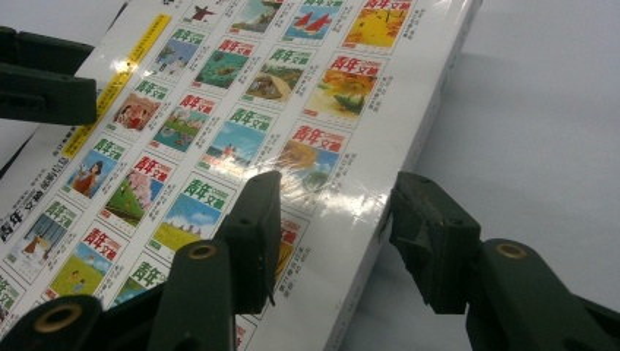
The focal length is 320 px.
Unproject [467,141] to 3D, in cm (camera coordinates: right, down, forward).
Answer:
(7.2, -1.6, 14.5)

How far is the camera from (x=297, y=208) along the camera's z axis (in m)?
0.095

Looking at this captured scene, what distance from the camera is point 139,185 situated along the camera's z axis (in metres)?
0.137

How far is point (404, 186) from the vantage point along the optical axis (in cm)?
8.6

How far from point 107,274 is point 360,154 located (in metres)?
0.100

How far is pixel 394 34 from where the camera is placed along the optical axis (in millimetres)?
131

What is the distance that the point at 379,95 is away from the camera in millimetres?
121

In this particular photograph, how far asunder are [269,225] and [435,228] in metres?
0.038

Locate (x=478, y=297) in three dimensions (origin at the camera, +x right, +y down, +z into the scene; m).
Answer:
(0.035, 0.025, 0.066)

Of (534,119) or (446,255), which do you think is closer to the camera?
(446,255)

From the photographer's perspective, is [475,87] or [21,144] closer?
[475,87]

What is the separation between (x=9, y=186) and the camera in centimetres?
15.9

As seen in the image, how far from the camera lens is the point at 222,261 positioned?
6.3 centimetres

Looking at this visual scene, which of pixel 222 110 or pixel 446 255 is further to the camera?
pixel 222 110

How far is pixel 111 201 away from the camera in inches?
5.41

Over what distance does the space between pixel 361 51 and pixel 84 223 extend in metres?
0.140

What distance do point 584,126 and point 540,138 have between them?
0.055 feet
